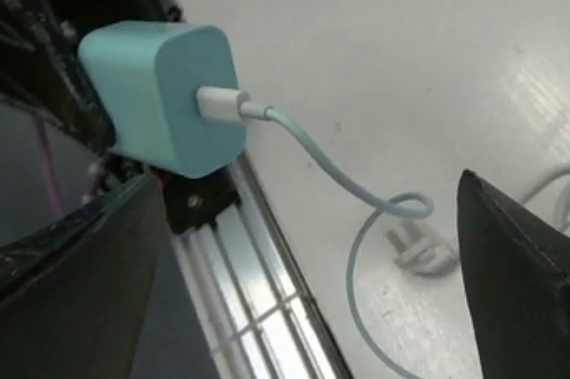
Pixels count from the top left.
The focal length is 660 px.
(1) If only the left half of the picture were kept, would the teal plug be cropped out?
Solution: No
(2) To fix the centring error on the teal plug, should the camera be rotated left or right?
Solution: Left
